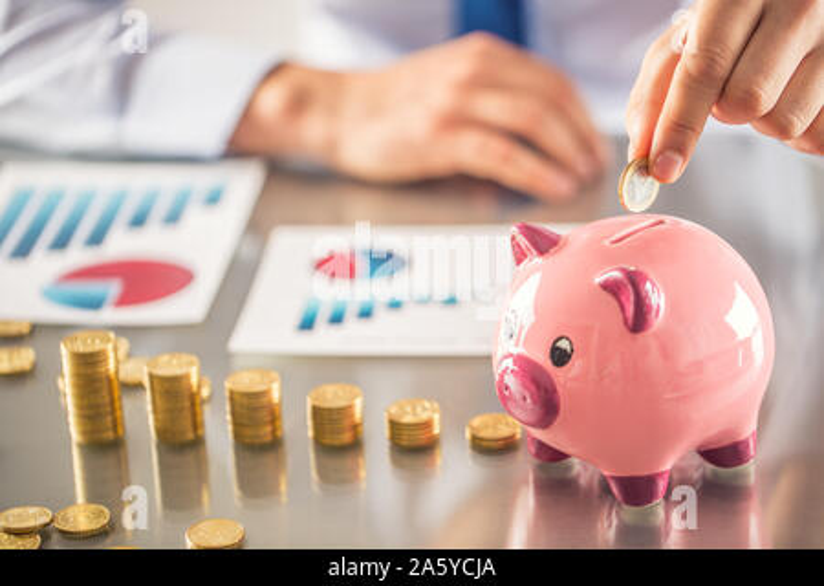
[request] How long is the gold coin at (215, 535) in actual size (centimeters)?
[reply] ~2.2 cm
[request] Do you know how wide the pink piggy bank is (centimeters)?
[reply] ~10.6 cm
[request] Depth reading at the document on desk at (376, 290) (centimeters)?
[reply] ~88.2 cm
